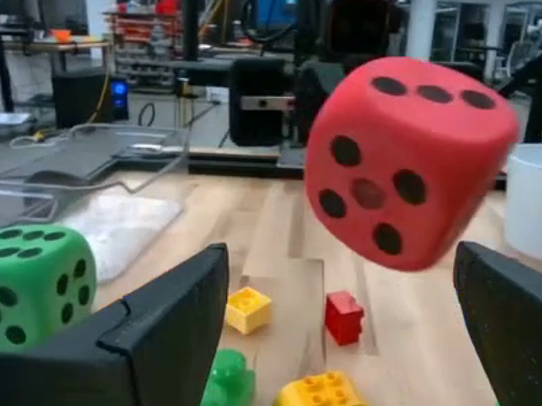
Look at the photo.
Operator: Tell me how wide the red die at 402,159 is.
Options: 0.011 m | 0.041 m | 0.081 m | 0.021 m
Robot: 0.081 m
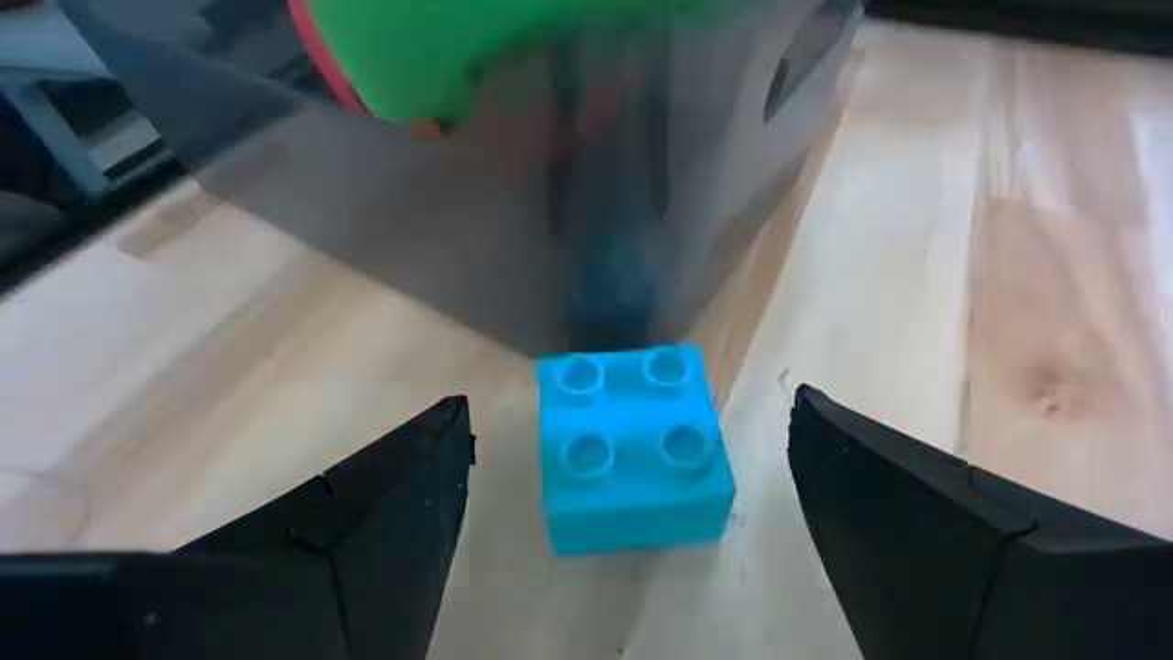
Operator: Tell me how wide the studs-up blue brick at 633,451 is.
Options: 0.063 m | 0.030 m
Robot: 0.030 m
